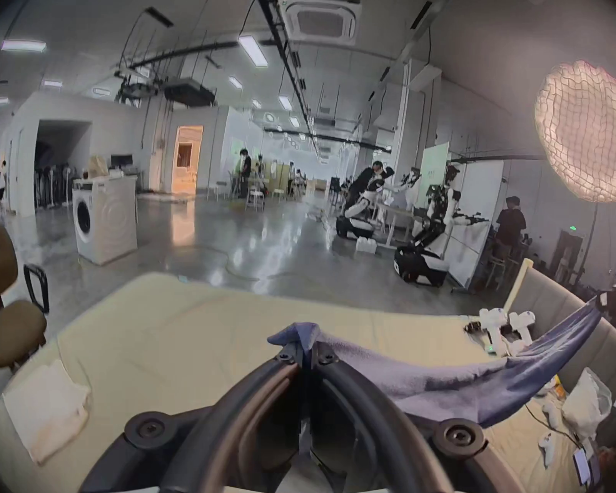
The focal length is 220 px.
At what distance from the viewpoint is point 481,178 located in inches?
90.38

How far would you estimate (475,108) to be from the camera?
15.713 ft

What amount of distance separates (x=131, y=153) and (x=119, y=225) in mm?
5641

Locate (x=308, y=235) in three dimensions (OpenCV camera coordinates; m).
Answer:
(0.013, -0.198, 3.855)

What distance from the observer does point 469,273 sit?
2.373 meters

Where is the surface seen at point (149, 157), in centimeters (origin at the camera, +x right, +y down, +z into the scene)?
(-499.5, -284.2, 532.3)

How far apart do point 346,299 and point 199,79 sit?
729.1 cm

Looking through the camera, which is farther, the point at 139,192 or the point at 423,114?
the point at 139,192

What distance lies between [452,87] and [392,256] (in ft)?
20.216

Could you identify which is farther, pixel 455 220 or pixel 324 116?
pixel 324 116

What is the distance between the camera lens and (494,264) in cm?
279.0

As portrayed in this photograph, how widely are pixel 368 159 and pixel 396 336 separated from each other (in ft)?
22.380

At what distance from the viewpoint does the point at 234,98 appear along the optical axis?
591.3cm

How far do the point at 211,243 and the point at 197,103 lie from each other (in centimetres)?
562.6

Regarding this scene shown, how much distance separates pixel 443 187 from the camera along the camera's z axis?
2254 mm

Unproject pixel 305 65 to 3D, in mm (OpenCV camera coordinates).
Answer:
(-109, -5997, 5598)

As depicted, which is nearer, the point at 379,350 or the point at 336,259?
the point at 379,350

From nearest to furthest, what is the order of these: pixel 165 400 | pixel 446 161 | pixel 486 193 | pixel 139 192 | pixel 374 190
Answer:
pixel 165 400
pixel 486 193
pixel 446 161
pixel 374 190
pixel 139 192

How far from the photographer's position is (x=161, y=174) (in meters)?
6.036

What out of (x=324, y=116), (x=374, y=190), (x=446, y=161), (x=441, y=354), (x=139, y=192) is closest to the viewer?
(x=441, y=354)

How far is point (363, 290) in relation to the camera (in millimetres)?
2155

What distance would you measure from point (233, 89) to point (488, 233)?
7.773m

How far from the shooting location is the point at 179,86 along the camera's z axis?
4.247 meters
